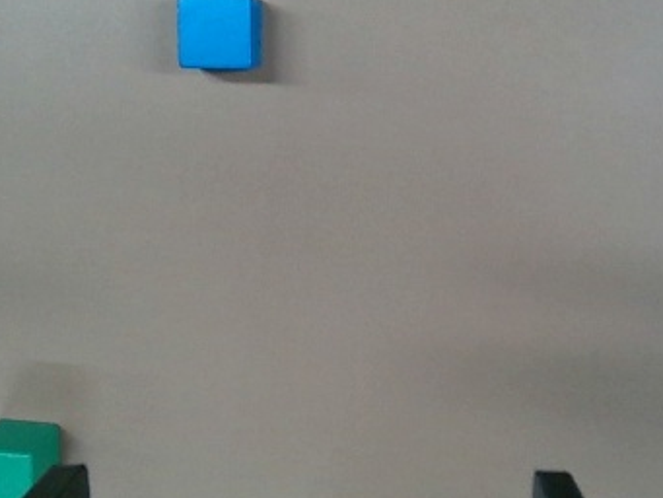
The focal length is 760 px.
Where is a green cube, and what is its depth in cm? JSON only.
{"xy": [16, 450], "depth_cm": 57.1}
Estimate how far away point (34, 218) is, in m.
0.57
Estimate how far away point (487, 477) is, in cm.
60.9
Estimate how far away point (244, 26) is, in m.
0.50
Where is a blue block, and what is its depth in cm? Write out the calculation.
Position in the image: (218, 22)
Opposite edges: (177, 31), (261, 31)
Apparent size = 261 - 177 = 84 px
Actual size ~ 5.5 cm
Depth = focal length * actual size / apparent size = 760 * 5.5 / 84 = 49.8 cm
